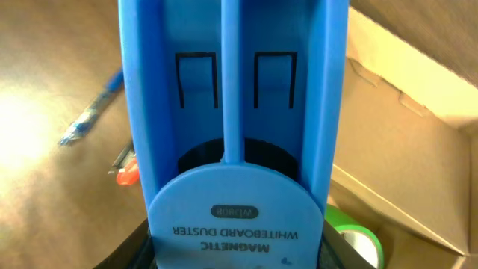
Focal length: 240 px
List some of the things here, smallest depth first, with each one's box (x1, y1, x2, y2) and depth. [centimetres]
1. cardboard box: [331, 60, 478, 269]; 20.2 cm
2. green tape roll: [325, 205, 384, 269]; 22.1 cm
3. blue pen: [59, 69, 124, 146]; 29.9 cm

